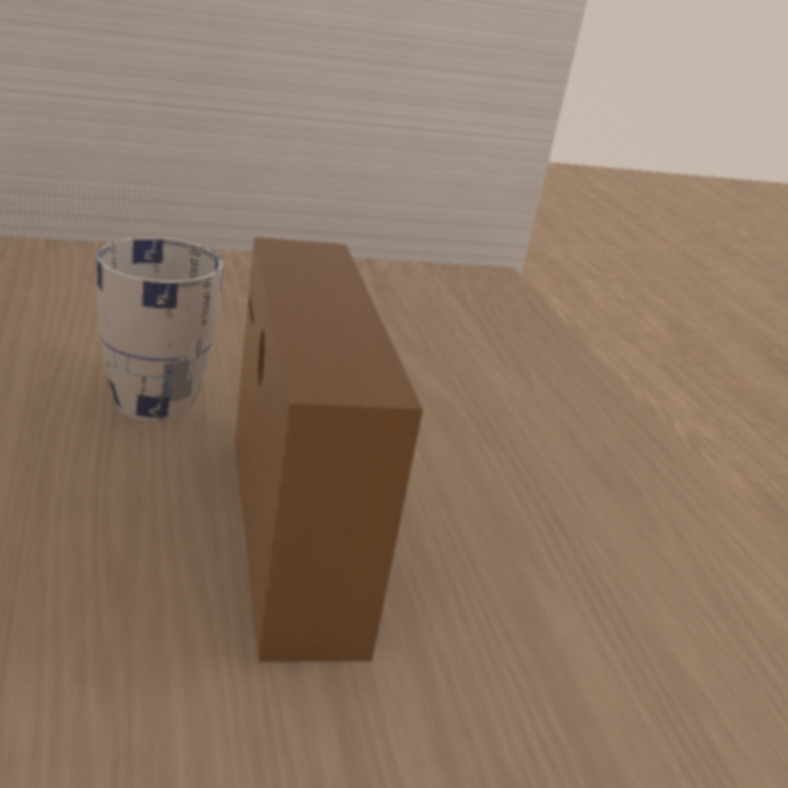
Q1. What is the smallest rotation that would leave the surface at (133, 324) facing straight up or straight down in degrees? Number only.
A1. 86

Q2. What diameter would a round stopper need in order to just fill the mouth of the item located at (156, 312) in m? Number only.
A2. 0.08

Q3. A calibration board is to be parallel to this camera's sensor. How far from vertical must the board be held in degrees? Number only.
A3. 27

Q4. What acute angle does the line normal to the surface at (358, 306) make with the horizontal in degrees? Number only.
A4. 90

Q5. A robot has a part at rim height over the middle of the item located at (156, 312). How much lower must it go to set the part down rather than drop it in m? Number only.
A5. 0.11

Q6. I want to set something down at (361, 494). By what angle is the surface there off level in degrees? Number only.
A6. 90

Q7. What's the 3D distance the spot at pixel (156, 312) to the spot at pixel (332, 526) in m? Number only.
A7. 0.24

